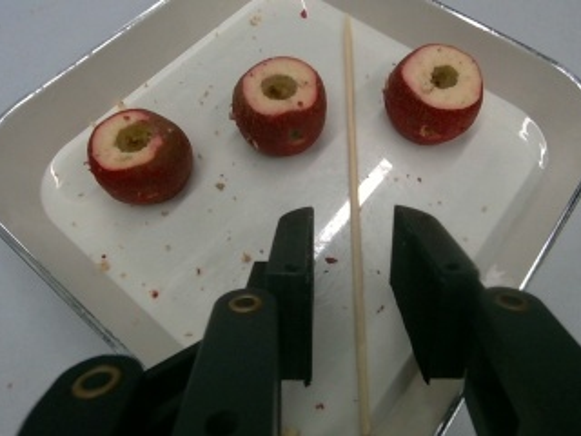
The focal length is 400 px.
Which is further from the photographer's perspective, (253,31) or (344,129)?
(253,31)

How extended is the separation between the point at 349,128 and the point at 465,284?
0.271 ft

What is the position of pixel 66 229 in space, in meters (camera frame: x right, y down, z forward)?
(-0.069, 0.004, 0.126)

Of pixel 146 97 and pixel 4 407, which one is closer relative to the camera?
pixel 4 407

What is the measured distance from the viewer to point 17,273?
0.123 meters

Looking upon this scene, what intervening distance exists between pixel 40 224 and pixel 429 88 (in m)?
0.125

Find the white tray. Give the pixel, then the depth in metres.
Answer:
[561,171], 0.120 metres

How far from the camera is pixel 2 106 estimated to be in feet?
0.497

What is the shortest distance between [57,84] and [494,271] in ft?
0.487

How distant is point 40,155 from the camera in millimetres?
133

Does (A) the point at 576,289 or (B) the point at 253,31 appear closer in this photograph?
(A) the point at 576,289

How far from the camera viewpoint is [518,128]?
0.440 feet

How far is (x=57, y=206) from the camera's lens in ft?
0.425

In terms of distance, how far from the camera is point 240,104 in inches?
4.70

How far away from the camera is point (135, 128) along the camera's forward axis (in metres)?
0.122

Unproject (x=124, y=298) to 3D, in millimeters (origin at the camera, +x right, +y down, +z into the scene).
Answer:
(-47, 23, 114)

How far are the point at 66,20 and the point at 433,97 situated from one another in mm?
154

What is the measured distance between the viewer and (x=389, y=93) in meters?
0.126
